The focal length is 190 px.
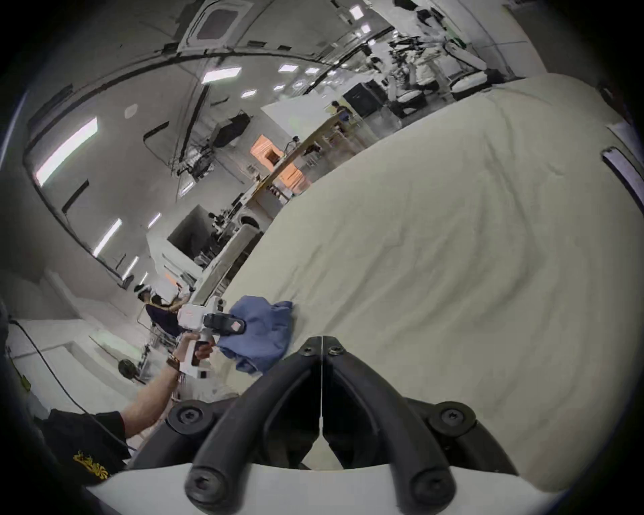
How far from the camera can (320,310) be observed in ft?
1.06

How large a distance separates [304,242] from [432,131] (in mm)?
579

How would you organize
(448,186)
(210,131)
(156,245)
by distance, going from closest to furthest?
(448,186)
(156,245)
(210,131)

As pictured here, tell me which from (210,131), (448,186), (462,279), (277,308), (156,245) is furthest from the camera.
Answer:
(210,131)

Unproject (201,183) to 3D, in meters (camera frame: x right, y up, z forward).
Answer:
(-4.910, 3.020, 6.408)

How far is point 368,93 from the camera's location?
5.30 metres

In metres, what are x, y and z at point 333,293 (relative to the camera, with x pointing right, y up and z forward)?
(0.020, -0.063, 0.331)

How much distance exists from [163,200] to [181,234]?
5.318 ft

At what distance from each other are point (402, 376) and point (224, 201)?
818.1cm

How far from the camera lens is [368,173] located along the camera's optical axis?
60.9 cm

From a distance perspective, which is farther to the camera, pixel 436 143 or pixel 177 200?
pixel 177 200

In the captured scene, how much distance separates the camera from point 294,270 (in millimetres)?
515

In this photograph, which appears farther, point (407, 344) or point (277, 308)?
point (277, 308)

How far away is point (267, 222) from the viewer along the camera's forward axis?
279.9cm

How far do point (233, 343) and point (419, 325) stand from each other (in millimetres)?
378

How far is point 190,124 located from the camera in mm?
3536

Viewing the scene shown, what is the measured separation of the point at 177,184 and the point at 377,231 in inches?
333.16

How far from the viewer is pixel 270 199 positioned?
9.600ft

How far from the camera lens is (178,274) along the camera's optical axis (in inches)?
216.71

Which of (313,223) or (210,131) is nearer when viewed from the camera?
(313,223)

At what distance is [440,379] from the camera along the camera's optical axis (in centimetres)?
13.0

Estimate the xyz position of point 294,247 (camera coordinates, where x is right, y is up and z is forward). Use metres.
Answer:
(-0.094, 0.034, 0.643)

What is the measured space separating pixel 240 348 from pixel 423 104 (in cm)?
390.9
